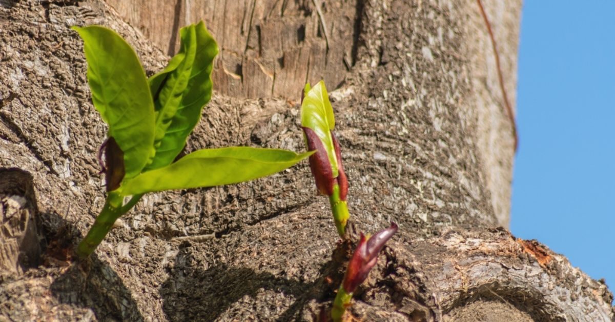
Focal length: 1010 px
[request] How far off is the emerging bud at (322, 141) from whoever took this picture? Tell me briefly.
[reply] About 12.6 in.
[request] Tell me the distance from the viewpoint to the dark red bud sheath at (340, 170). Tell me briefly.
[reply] 12.7 in or so.
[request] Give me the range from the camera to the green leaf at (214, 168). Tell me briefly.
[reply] It's roughly 11.5 in from the lens.
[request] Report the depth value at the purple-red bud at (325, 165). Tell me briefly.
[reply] About 12.5 in.
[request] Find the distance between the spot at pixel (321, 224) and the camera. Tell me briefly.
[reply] Looks like 14.2 in.
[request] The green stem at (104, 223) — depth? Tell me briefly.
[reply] Approximately 12.2 in.
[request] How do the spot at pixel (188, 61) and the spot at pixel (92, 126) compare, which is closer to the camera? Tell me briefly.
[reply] The spot at pixel (188, 61).
